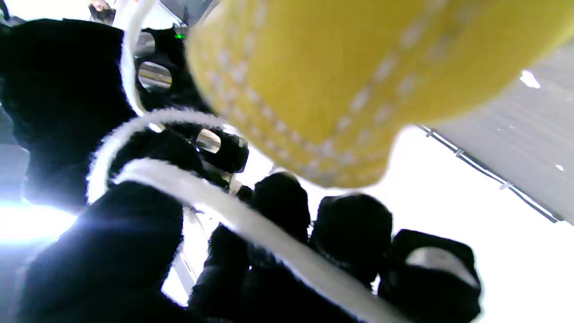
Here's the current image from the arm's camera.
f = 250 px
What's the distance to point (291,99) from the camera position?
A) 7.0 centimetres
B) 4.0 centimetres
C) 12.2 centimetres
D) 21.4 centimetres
A)
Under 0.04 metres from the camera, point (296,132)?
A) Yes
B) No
B)
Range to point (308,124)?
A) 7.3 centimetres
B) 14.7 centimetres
A)
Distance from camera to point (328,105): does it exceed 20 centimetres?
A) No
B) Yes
A)
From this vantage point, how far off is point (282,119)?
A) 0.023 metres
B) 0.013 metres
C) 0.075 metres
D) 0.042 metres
C)
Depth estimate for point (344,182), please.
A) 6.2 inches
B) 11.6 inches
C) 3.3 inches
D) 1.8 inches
C)
